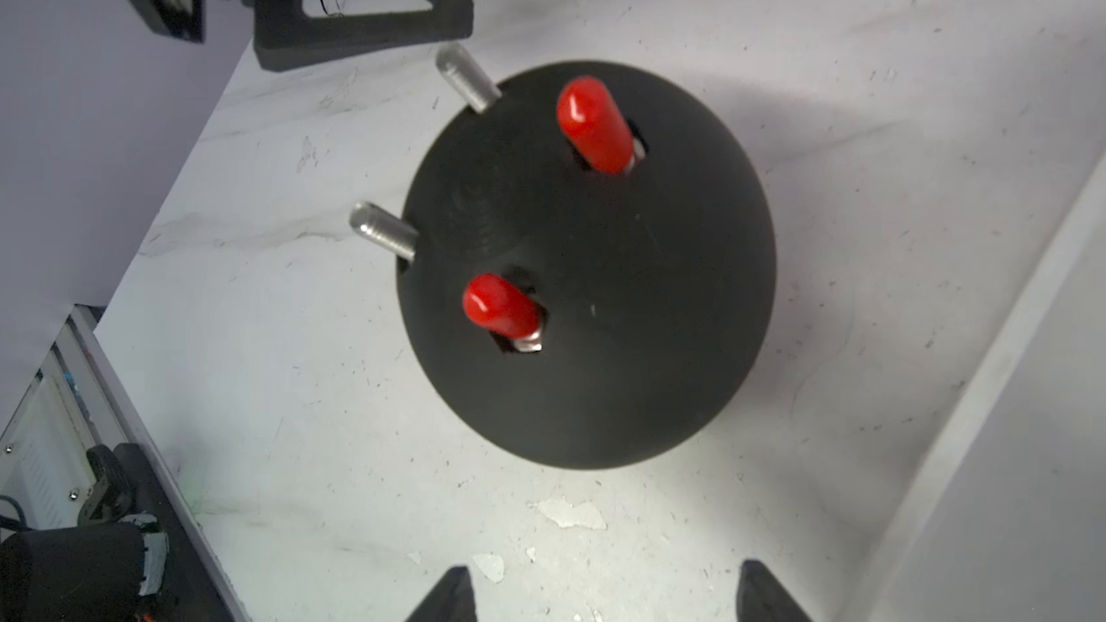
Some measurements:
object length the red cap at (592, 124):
1.9cm
